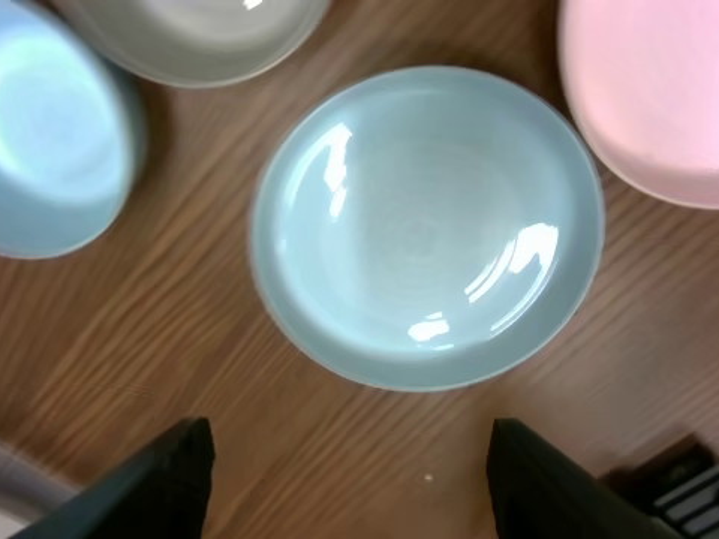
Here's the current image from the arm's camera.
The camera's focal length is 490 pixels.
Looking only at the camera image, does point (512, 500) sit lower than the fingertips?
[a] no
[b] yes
[b] yes

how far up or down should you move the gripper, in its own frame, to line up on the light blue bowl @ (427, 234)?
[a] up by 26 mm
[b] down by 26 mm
[b] down by 26 mm

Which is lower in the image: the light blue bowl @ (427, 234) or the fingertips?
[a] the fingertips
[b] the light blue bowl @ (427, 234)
[a] the fingertips

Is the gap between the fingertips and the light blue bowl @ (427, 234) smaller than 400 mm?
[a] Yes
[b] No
[a] Yes

